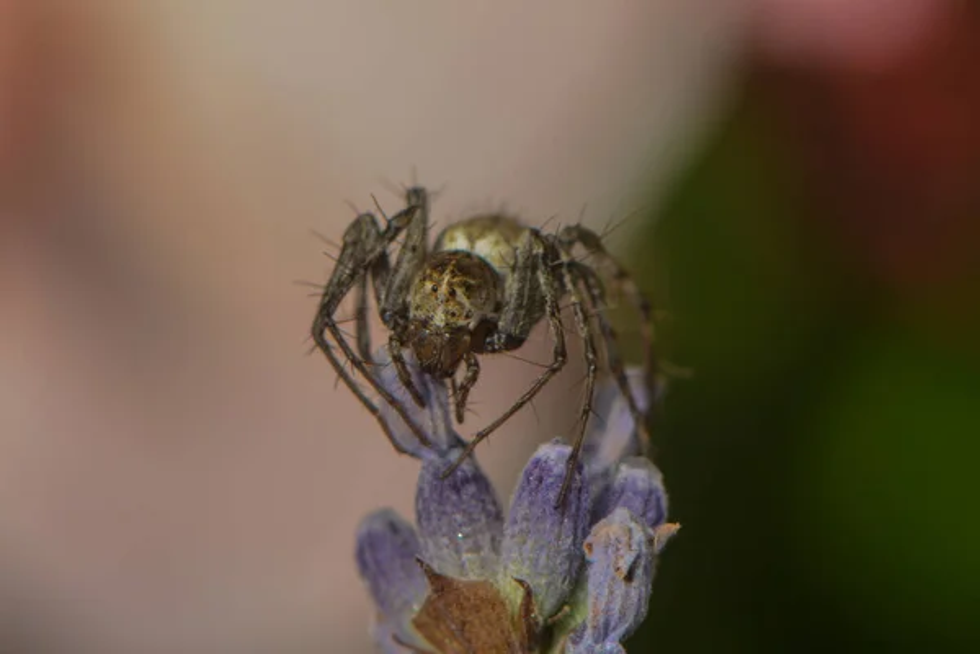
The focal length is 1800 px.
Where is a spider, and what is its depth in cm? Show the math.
Position in the image: (472, 308)
Edges: (322, 295), (652, 327)
Size in pixels = √((652 - 322)² + (327 - 295)²) = 332 px
Real size ≈ 1.0 cm
Distance from the camera = focal length × real size / size in pixels = 1800 × 1.0 / 332 = 5.4 cm
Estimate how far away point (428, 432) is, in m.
0.05
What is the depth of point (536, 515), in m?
0.05
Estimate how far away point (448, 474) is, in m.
0.05
